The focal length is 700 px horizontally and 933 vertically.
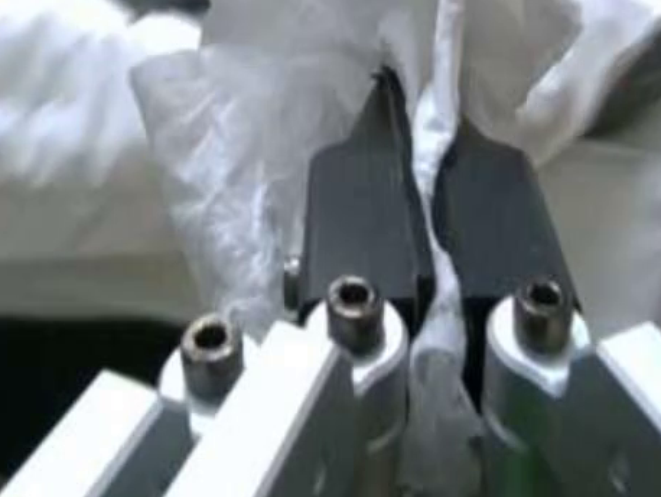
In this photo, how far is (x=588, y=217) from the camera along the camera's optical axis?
34.29 inches

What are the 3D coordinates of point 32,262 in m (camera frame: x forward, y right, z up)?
(0.620, -0.256, -0.008)

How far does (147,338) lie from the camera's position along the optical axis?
71.8 cm

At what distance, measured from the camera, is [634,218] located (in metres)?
0.90

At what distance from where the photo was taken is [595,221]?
877 millimetres

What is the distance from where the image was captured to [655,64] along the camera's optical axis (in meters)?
0.94

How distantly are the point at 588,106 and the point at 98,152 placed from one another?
0.56 meters

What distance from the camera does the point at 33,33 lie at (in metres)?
0.61

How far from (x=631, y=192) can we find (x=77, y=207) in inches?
26.45

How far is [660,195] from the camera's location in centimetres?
90.6

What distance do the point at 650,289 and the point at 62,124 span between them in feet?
2.36

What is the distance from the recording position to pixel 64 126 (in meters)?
0.61

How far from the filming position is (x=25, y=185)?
59.3 cm

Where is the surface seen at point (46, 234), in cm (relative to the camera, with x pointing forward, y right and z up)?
(61.4, -24.2, 1.0)

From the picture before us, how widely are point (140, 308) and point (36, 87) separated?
0.18m

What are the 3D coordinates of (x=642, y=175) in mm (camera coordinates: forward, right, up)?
(906, 412, 72)
